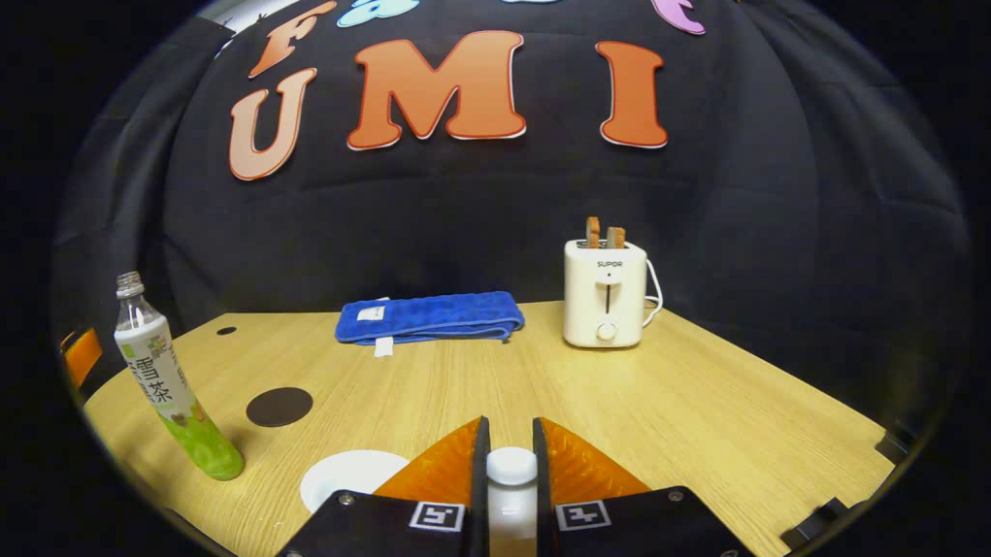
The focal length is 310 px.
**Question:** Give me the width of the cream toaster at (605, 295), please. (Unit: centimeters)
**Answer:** 12.5 cm.

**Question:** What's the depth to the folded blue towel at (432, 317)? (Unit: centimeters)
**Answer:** 60.1 cm.

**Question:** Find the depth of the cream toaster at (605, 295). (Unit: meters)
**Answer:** 0.441 m.

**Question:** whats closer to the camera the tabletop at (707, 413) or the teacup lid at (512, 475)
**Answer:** The teacup lid.

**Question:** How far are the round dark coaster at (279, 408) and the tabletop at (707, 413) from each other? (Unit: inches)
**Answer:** 19.7 in.

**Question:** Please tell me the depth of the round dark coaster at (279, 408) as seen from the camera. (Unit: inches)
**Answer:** 11.2 in.

